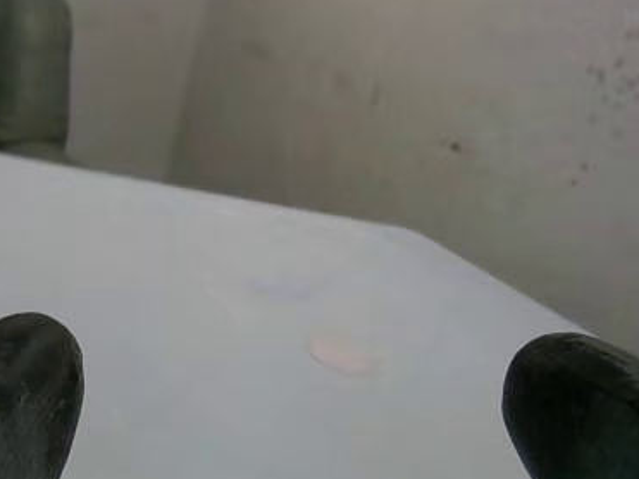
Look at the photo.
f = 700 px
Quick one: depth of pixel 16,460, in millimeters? ~71 millimeters
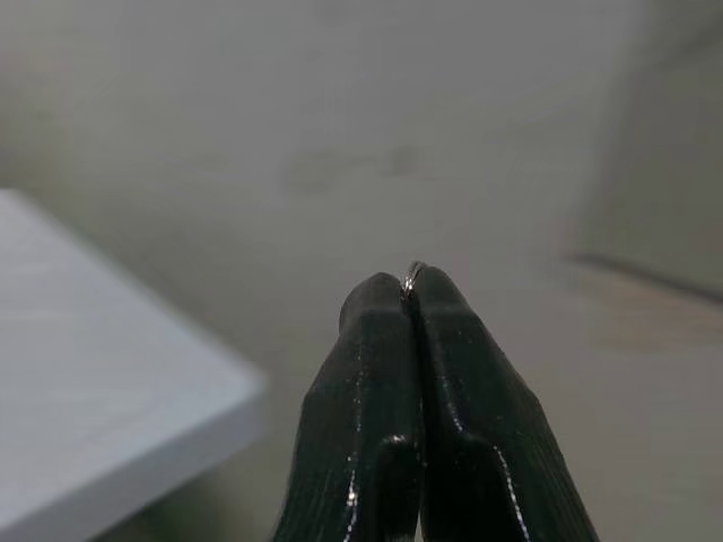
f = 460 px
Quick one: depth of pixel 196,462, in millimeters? ~304 millimeters
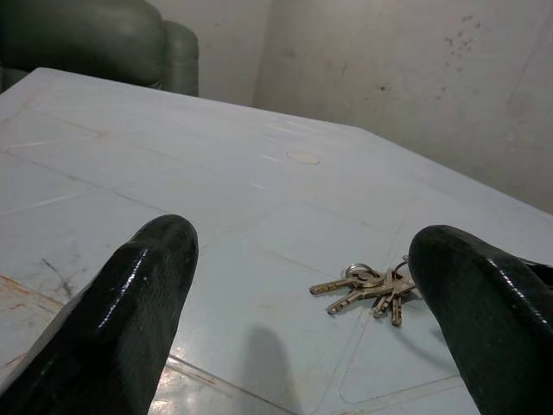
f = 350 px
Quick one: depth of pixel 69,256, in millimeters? ~197 millimeters
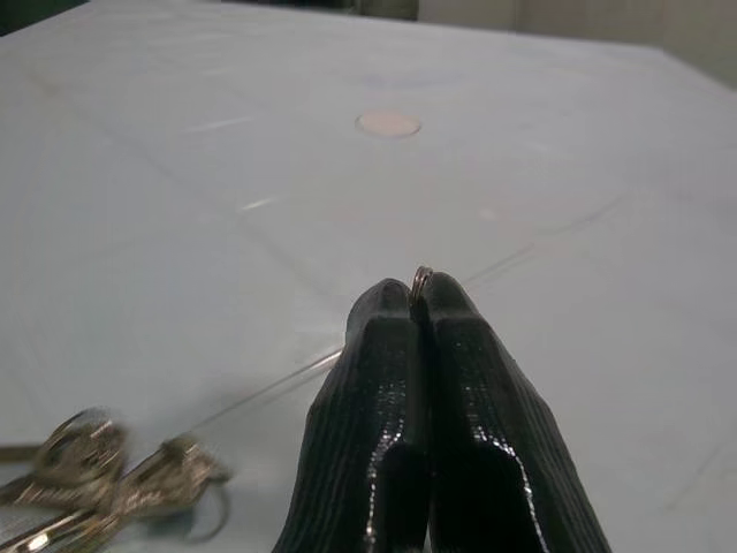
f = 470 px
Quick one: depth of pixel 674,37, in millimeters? ~863 millimeters
